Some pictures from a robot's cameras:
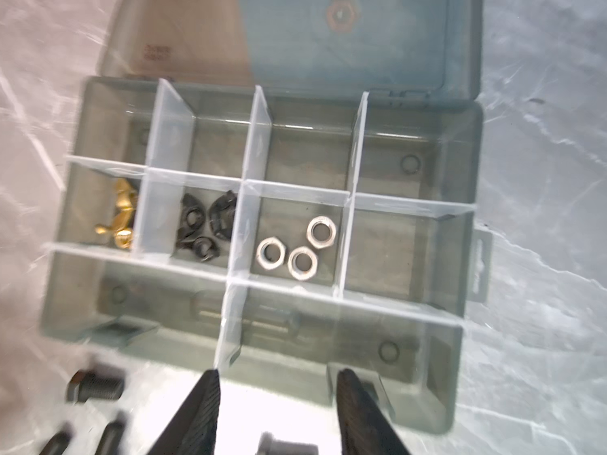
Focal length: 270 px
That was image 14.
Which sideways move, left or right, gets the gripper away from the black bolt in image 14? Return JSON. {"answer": "right"}
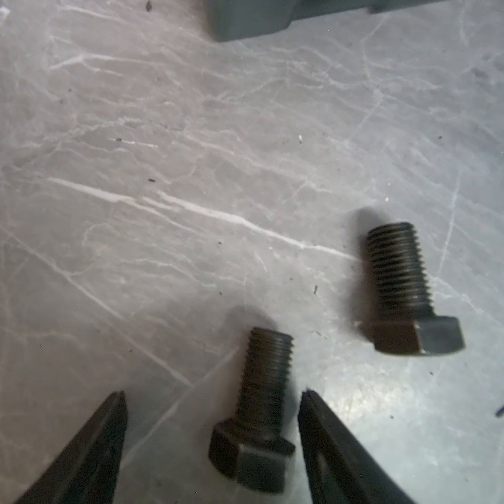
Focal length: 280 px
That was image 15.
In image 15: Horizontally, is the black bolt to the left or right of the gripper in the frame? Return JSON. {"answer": "right"}
